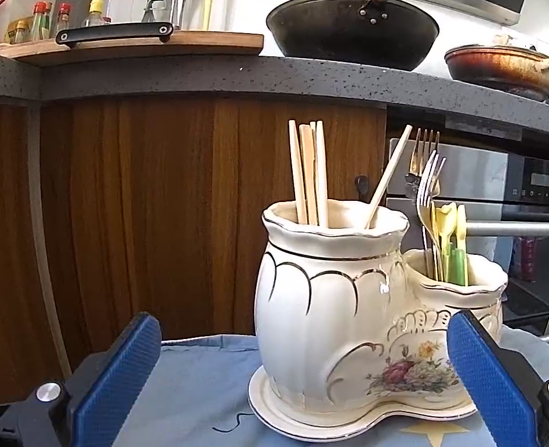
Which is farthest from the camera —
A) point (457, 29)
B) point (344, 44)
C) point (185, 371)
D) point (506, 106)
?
point (457, 29)

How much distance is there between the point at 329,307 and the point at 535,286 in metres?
0.545

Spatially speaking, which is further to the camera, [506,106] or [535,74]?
[535,74]

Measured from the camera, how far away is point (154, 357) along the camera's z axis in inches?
4.12

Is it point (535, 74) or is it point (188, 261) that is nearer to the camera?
point (188, 261)

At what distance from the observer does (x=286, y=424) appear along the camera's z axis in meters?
0.202

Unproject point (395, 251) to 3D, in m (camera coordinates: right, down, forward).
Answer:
(0.066, 0.015, 0.187)

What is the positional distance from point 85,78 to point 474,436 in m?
0.525

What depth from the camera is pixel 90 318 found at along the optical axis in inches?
18.14

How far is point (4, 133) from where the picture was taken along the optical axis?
0.331 metres

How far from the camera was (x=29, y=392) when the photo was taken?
35.9 centimetres

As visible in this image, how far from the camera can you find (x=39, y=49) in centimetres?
29.6

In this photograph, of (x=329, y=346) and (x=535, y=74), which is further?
(x=535, y=74)

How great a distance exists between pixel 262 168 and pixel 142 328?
1.125 feet

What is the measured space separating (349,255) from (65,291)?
44.7cm

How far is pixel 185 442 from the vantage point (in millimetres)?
196

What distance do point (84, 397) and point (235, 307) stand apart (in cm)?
40.7

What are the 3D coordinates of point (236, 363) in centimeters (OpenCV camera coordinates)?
(-3.3, 11.7, 28.4)

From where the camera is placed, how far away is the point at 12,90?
0.301m

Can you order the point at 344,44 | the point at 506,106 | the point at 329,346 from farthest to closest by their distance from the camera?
1. the point at 344,44
2. the point at 506,106
3. the point at 329,346

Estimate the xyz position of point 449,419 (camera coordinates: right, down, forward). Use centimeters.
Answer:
(11.7, 13.5, 19.6)

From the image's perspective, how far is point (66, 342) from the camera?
1.535ft

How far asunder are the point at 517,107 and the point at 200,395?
51.6 centimetres
